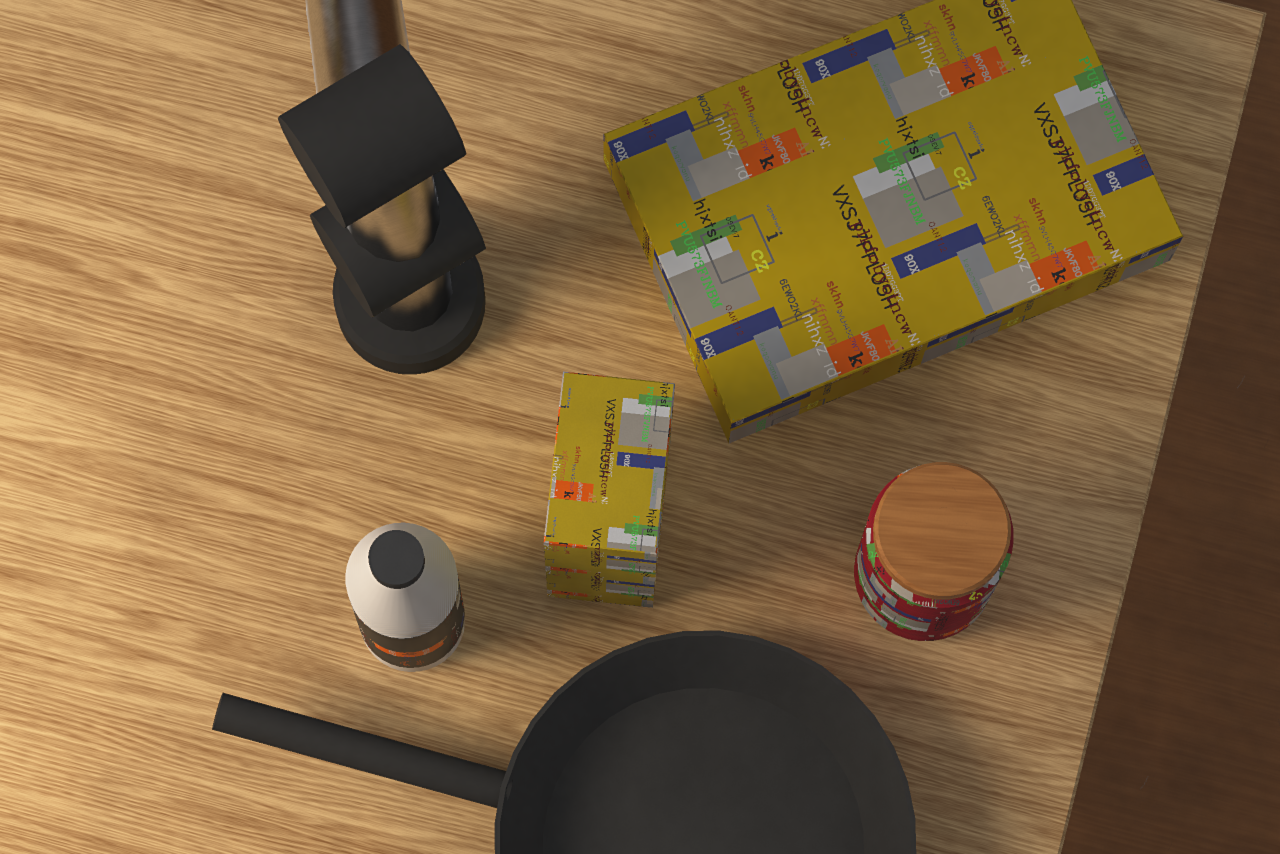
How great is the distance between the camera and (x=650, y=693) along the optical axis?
229.6 centimetres

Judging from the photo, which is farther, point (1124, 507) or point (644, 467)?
point (1124, 507)

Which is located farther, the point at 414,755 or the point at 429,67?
the point at 429,67

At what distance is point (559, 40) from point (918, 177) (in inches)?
9.51

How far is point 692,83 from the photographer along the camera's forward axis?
238.6cm

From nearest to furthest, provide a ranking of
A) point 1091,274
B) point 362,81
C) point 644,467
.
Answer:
point 362,81 < point 644,467 < point 1091,274

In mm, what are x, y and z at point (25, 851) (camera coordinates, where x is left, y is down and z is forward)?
(355, 245, 2279)

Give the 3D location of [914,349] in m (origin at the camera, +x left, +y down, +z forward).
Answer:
(-0.160, -0.045, 2.299)

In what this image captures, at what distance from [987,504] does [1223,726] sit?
873 mm

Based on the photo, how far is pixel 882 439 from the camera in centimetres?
233.8

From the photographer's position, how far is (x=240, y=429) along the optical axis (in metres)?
2.336

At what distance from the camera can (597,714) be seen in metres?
2.287

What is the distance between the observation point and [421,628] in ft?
7.133

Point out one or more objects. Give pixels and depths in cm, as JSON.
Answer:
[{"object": "box", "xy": [608, 489], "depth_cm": 216.1}, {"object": "bottle", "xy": [406, 596], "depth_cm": 214.7}]

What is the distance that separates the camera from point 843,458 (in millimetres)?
2335

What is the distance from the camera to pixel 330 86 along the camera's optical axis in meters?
2.044

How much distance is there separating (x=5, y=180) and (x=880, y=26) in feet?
1.744

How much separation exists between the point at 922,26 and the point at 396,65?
425mm
